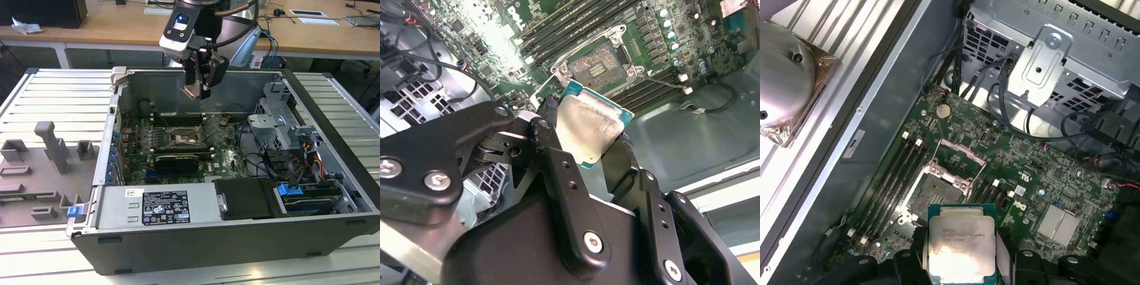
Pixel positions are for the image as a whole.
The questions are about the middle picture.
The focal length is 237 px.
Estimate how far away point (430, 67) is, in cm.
31.3
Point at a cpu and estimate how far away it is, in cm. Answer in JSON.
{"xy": [589, 121], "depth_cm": 14.0}
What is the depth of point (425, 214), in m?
0.057
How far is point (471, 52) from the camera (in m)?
0.288
